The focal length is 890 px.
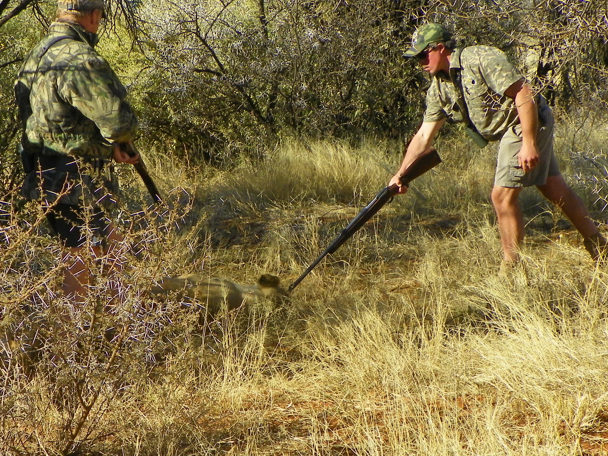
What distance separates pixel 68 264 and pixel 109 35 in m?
7.66

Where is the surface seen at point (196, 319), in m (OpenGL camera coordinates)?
(-0.46, -0.39, -3.73)

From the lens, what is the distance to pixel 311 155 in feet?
30.0

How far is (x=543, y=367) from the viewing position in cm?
420

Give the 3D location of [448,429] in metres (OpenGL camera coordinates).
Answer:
(0.59, -0.83, -3.65)

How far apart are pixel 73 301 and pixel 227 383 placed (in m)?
1.10

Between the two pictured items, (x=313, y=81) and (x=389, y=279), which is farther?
(x=313, y=81)

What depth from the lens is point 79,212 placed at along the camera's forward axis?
4181 mm

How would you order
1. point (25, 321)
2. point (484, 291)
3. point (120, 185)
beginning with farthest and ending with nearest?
point (120, 185) > point (484, 291) > point (25, 321)

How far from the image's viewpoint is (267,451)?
3.71 m

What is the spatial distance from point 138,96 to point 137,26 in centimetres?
204

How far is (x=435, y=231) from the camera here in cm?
736

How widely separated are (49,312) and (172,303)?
528 mm

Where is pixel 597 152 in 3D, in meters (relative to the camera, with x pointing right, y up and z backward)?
(2.95, 0.76, -9.23)

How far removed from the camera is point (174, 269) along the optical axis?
372 centimetres

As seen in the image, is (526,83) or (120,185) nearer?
(526,83)

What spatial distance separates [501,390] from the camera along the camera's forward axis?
13.5 ft

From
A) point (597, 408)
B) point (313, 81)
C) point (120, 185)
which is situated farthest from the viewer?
point (313, 81)

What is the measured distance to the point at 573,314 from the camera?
514 centimetres

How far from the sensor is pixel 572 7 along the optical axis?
5574 mm

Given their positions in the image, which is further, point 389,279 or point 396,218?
point 396,218

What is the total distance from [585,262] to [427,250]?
3.53 feet

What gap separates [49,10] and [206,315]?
165 inches
